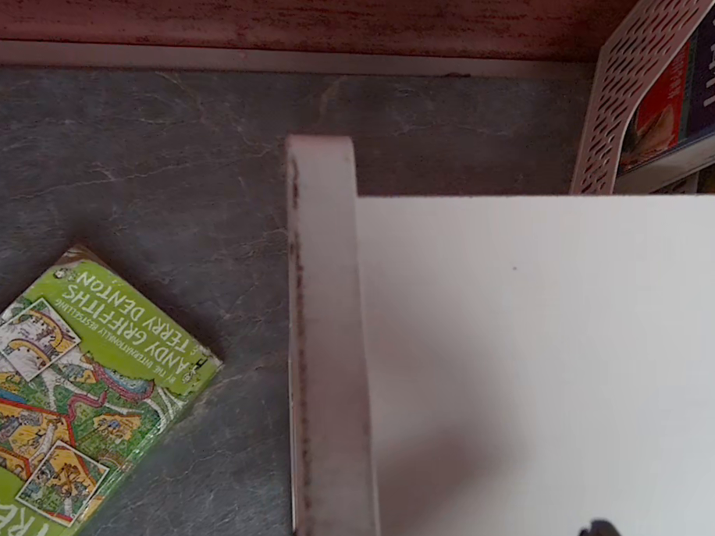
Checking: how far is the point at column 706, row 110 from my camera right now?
14.5 inches, roughly.

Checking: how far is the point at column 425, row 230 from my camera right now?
4.7 inches, roughly.

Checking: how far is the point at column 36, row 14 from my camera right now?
19.4 inches, roughly.

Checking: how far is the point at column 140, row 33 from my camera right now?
20.4 inches, roughly.

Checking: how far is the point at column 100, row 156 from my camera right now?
18.9 inches, roughly.

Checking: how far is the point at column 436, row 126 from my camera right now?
20.4 inches, roughly.

